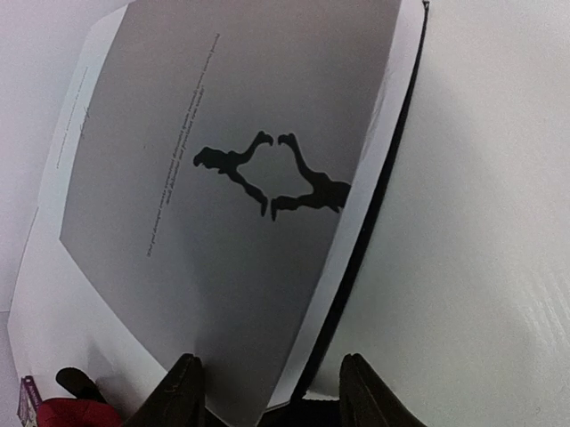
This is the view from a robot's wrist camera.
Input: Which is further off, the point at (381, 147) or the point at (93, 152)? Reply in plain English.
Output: The point at (93, 152) is further away.
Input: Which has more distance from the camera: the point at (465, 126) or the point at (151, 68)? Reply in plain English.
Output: The farther one is the point at (151, 68).
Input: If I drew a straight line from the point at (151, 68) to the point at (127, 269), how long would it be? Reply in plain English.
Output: About 9.8 cm, straight-line.
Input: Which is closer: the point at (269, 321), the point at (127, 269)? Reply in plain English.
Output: the point at (269, 321)
